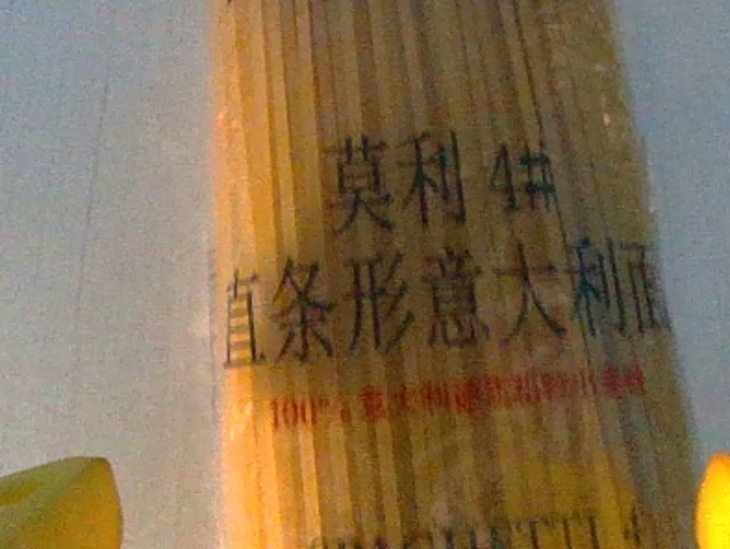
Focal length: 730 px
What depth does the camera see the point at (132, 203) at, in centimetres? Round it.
14 cm
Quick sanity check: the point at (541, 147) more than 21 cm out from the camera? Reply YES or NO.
NO
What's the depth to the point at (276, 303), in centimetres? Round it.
11 cm
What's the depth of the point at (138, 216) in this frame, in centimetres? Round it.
14 cm
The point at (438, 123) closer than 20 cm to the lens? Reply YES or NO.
YES
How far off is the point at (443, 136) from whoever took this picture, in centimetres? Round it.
11 cm
